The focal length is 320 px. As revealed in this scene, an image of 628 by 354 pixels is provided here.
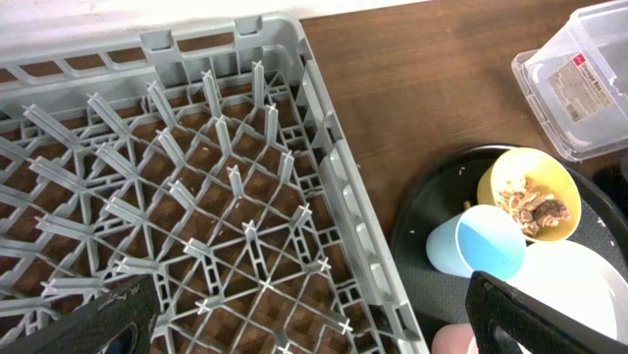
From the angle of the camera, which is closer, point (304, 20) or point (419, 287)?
point (419, 287)

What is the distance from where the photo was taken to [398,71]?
0.476 m

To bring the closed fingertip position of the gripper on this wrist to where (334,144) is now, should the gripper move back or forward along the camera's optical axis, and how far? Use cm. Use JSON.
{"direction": "forward", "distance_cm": 23.1}

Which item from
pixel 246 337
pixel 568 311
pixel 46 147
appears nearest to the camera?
pixel 246 337

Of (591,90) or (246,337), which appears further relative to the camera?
(591,90)

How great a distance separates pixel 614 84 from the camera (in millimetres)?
394

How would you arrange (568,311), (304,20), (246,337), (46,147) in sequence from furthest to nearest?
(304,20)
(568,311)
(46,147)
(246,337)

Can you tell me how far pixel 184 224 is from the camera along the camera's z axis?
353mm

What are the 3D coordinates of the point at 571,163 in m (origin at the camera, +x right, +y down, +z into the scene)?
(0.384, -0.021, 0.471)

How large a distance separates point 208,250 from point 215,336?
8.8cm

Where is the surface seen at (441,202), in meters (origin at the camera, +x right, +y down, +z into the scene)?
(0.165, 0.032, 0.414)

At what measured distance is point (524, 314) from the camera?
0.070m

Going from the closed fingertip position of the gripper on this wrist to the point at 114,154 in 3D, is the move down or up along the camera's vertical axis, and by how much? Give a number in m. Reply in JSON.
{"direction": "up", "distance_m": 0.056}

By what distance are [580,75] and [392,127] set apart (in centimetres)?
26.0

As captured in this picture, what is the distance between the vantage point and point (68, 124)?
370 millimetres

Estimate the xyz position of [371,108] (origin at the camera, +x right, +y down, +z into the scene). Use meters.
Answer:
(0.080, -0.097, 0.448)

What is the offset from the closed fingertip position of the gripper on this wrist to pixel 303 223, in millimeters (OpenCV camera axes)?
(-11, 16, 254)

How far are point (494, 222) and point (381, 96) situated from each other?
224 millimetres

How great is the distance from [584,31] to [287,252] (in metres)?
0.470

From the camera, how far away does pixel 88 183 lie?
34.5 centimetres

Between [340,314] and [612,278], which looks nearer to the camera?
[340,314]

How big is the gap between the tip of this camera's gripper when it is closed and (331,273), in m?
0.275

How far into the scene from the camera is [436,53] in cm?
49.9

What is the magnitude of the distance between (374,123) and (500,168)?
171mm

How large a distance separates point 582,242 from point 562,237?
0.309 ft

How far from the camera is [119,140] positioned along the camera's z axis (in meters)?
0.363

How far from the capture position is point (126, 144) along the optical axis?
1.211 feet
